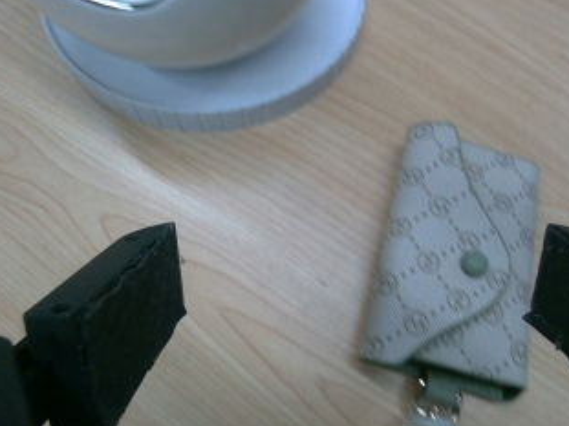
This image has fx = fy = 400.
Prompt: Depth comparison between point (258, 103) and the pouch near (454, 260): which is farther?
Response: Point (258, 103).

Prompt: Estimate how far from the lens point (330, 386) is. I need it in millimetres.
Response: 155 mm.

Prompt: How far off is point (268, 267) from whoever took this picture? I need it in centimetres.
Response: 17.2 cm.

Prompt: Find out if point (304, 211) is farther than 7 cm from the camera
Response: Yes.

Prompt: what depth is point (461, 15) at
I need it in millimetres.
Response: 226 mm.

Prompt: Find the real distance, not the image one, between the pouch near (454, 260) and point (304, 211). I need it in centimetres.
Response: 6.9 cm.

